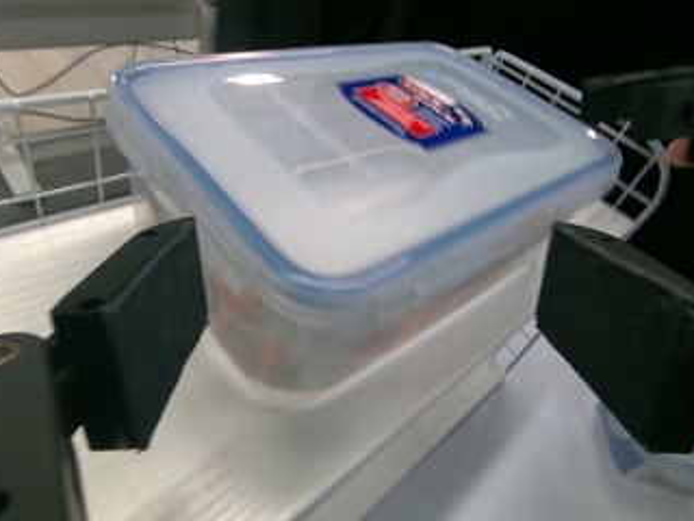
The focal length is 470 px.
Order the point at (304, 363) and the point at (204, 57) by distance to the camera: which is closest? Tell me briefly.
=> Closer: the point at (304, 363)
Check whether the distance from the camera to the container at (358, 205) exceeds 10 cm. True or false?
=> true
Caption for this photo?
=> A clear lidded plastic container with a red and blue label sits between black gripper jaws.
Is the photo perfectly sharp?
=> No, the photo looks somewhat soft and blurry.
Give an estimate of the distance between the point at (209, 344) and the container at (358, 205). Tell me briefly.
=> ~7.6 cm
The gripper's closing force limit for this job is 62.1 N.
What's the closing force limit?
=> The closing force limit is 62.1 N.
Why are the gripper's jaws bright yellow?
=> The gripper's jaws are actually black, not yellow.
